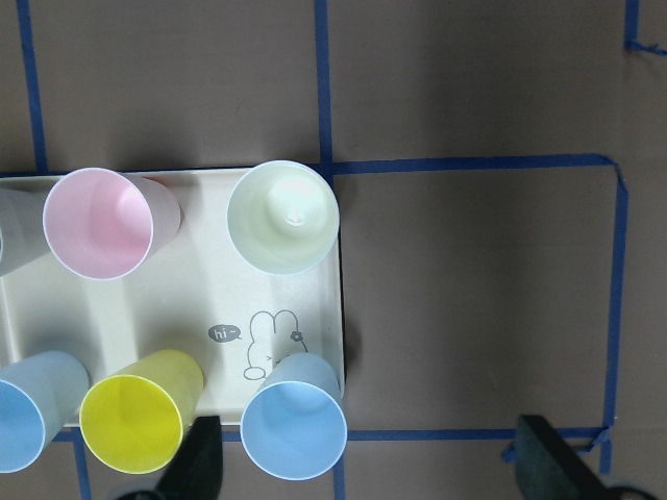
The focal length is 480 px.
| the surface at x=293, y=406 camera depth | 16.1 inches |
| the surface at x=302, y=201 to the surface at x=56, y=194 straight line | 7.1 inches |
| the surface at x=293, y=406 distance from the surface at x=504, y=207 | 9.5 inches |
